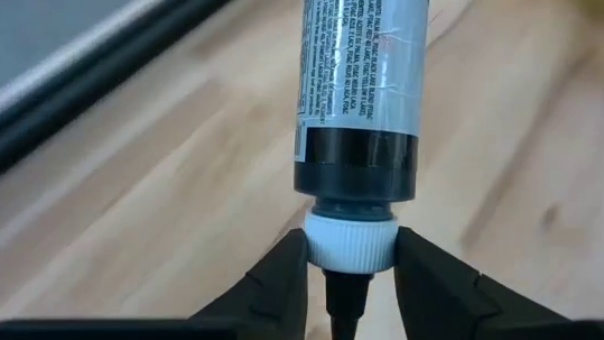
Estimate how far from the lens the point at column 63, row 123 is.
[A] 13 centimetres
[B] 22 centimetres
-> B
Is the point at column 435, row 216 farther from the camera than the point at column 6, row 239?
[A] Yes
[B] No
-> A
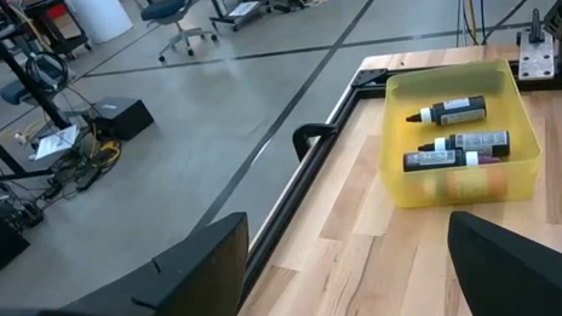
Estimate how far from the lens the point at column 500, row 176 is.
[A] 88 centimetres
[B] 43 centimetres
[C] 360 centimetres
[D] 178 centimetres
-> B
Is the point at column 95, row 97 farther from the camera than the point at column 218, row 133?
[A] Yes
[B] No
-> A
